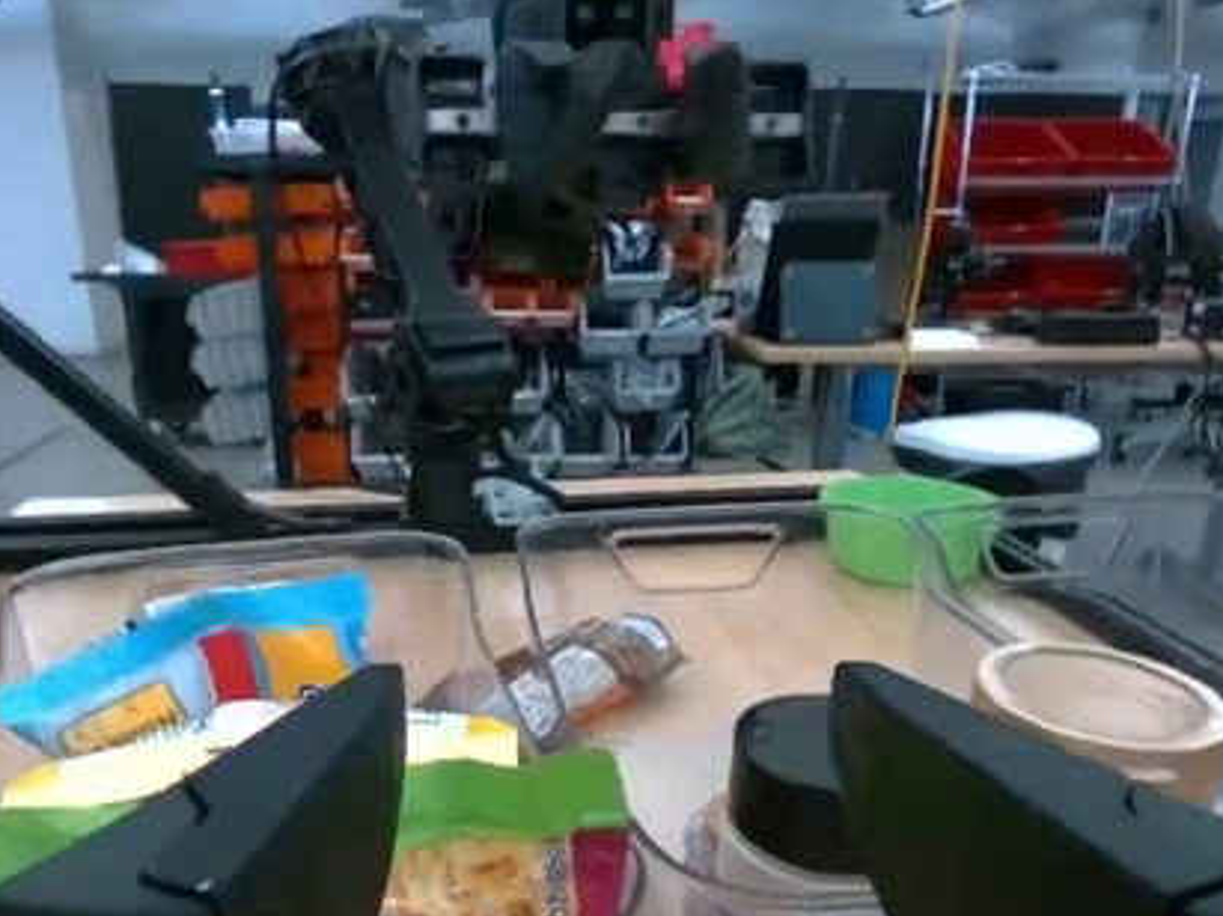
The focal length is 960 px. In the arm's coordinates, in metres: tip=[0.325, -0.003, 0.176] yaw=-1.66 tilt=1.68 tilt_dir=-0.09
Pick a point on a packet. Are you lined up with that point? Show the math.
Packet: at (251, 643)
Spot straight below the gripper: below the image
Error right in the image ≈ -0.098 m
Error up in the image ≈ 0.182 m
Image right, in the arm's axes = (cos(yaw), sin(yaw)) = (cos(-1.66), sin(-1.66)) = (-0.089, -0.996)
Image up, in the arm's axes = (-sin(yaw), cos(yaw)) = (0.996, -0.089)
Move = error right × image right + error up × image up = -0.098 × (-0.089, -0.996) + 0.182 × (0.996, -0.089) = (0.190, 0.081) m
Target = tip + move = (0.325, -0.003) + (0.190, 0.081) = (0.515, 0.078) m
Distance to move = √(0.190² + 0.081²) = 0.207 m
Lined up (within 0.02 m)? 0.207 ≥ 0.02, so no
